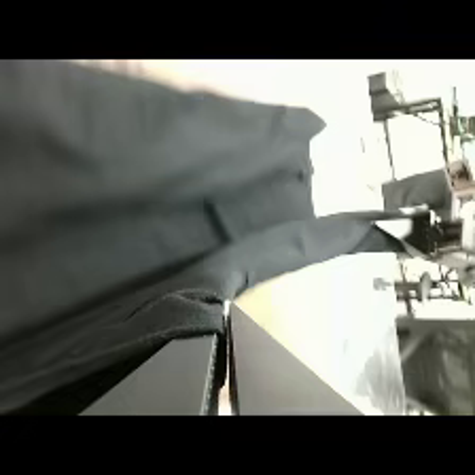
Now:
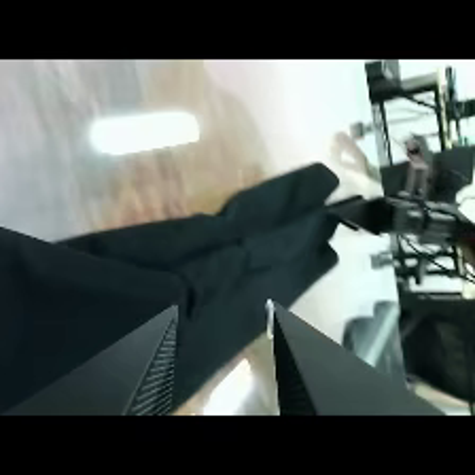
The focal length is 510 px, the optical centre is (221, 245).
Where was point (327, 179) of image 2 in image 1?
[316, 124]
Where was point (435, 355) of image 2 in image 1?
[436, 378]
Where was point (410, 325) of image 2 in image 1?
[410, 345]
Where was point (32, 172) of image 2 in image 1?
out of view
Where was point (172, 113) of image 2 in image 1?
out of view
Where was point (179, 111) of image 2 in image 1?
out of view
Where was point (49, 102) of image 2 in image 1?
out of view
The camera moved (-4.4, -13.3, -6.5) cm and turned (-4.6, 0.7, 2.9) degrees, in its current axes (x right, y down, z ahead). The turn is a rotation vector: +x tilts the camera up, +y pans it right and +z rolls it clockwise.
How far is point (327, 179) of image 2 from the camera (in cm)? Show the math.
In image 1: (316, 124)
Lens distortion: small
Corrected for the turn = (316, 124) rotated by (4.6, -0.7, -2.9) degrees = (304, 75)
Shift in y = 75 - 179 = -104 px
Pixels from centre = 75 - 245 = -170 px
Depth = (focal length · move down - pixels from centre · move ahead) / shift = (510 · (-13.3) - (-170) · (-6.5)) / (-104) = (-6783 - 1105) / (-104) = -7888 / (-104) = 75.8 cm
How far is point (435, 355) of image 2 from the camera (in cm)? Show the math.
In image 1: (436, 378)
Lens distortion: small
Corrected for the turn = (436, 378) rotated by (4.6, -0.7, -2.9) degrees = (431, 324)
Shift in y = 324 - 355 = -31 px
Pixels from centre = 324 - 245 = 79 px
Depth = (focal length · move down - pixels from centre · move ahead) / shift = (510 · (-13.3) - 79 · (-6.5)) / (-31) = (-6783 - (-513.5)) / (-31) = -6269.5 / (-31) = 202.2 cm
